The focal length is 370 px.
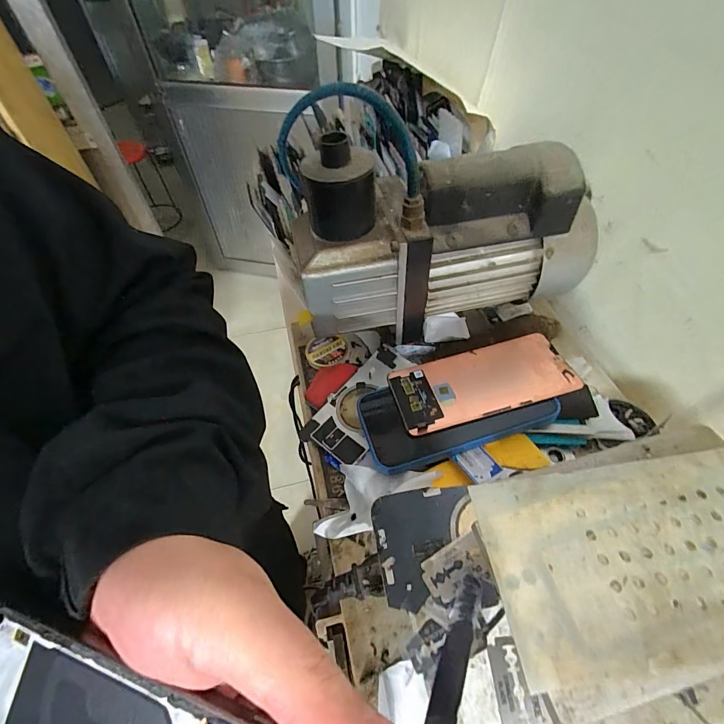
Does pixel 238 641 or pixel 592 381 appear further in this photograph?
pixel 592 381

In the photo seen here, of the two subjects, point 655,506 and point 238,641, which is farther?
point 655,506

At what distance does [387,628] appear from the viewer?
10.23 inches

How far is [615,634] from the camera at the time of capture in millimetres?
148

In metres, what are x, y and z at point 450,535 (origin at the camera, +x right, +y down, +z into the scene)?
(0.053, 0.103, 0.222)

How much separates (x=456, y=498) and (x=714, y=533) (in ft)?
0.394

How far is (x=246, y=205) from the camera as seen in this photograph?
5.502 feet

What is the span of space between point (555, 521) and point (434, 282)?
218 mm

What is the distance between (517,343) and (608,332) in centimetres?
17.1

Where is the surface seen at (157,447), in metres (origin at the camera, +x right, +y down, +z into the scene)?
(-0.088, 0.037, 0.161)

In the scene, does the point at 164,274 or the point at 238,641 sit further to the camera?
the point at 164,274

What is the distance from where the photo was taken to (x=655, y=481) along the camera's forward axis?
0.186 m

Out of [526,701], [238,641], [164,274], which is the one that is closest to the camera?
[238,641]

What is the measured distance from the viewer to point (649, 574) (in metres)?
0.161

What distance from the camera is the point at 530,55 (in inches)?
20.47

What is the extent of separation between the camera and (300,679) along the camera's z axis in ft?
0.335

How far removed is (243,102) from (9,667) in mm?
1692

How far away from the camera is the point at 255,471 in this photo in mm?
195

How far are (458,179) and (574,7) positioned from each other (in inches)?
15.42

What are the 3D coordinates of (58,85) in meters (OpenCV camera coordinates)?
(-0.841, -0.765, 1.033)

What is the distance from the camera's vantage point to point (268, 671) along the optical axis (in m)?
0.103

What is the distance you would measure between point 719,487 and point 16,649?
30.7 cm

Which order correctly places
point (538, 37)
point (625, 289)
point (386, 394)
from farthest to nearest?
point (538, 37) → point (625, 289) → point (386, 394)
